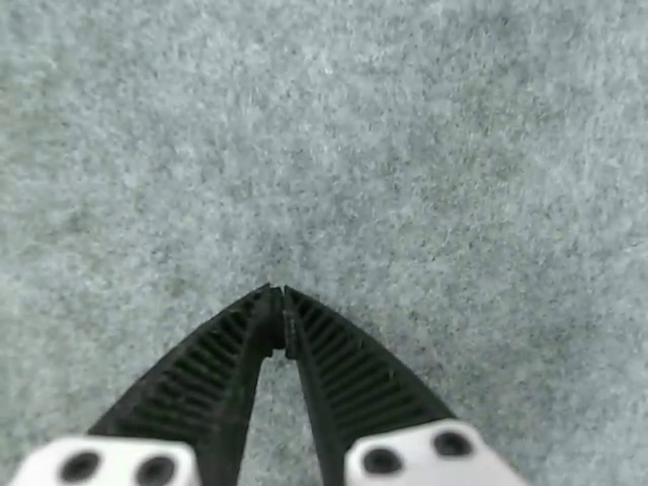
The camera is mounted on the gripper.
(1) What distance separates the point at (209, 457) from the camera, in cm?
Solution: That's 7.6 cm.
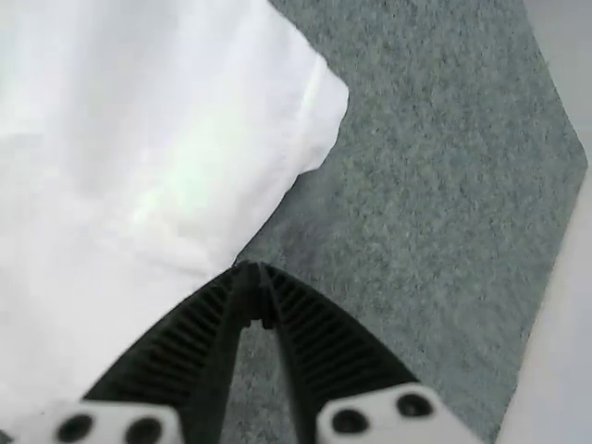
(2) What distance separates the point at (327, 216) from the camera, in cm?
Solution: That's 27.1 cm.
